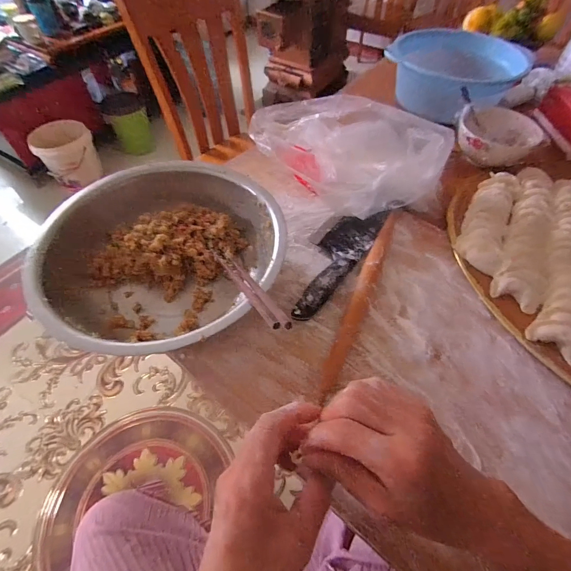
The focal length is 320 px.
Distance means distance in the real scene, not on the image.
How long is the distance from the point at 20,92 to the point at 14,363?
3.851 feet

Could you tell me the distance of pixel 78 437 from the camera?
99.3 centimetres

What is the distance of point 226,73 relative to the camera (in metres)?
1.109

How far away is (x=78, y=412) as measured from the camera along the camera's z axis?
3.411 ft

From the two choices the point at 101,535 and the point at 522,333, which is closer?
the point at 522,333

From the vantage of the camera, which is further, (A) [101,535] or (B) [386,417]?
(A) [101,535]

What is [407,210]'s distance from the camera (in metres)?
0.510

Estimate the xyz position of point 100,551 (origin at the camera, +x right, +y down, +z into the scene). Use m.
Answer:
(-0.275, 0.395, 0.478)

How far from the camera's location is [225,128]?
46.94 inches

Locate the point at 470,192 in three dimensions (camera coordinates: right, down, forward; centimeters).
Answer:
(30.3, -15.2, 52.7)

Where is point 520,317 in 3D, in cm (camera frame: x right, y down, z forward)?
(28.7, 3.9, 39.3)

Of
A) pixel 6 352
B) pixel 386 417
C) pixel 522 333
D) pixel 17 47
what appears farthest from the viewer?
pixel 17 47

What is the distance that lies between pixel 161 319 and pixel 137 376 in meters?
0.834

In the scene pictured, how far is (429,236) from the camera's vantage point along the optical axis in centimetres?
48.4

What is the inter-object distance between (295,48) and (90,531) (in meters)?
2.181

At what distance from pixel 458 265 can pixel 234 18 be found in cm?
109.1

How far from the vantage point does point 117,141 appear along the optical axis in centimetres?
178.0

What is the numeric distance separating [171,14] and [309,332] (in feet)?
3.409

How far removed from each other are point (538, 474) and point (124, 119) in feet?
6.964

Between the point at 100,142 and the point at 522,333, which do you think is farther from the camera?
the point at 100,142

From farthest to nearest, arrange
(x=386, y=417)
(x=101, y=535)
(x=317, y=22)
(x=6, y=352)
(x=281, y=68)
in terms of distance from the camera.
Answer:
(x=281, y=68)
(x=317, y=22)
(x=6, y=352)
(x=101, y=535)
(x=386, y=417)

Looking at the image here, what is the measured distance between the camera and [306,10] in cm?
166.8

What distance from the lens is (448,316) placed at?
0.406m
